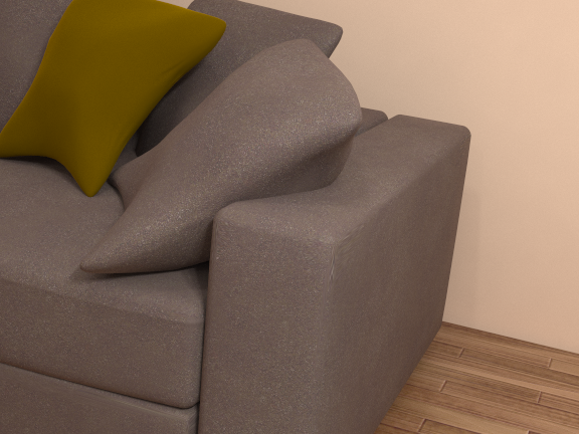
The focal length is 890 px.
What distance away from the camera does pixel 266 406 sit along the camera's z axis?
178cm

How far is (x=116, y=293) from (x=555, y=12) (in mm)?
1679

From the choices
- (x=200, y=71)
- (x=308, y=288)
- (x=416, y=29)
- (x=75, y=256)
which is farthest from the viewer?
(x=416, y=29)

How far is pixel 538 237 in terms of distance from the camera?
9.66ft

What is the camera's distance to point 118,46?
2314mm

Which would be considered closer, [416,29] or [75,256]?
[75,256]

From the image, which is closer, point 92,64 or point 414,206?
point 414,206

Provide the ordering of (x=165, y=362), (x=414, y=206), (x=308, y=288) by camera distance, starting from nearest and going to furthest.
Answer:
1. (x=308, y=288)
2. (x=165, y=362)
3. (x=414, y=206)

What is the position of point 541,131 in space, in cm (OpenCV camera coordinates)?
(82, -28, 285)

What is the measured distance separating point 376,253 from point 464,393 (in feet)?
3.09

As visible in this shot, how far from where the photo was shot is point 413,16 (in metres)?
2.92

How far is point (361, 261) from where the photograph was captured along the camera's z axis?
1817mm

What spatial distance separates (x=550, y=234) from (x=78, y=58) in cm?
159

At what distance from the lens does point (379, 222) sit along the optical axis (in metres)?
1.89

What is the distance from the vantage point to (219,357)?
180cm

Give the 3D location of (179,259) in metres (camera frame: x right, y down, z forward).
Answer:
(-0.23, 0.09, 1.87)

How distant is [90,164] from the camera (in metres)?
2.28

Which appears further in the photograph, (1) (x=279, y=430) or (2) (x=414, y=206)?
(2) (x=414, y=206)

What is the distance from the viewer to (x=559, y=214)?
2.90 meters

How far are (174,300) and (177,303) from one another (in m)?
0.01

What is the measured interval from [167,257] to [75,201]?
1.63 feet

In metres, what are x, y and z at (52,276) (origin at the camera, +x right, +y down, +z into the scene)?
(-0.49, 0.12, 1.91)

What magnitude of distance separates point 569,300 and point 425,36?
40.0 inches
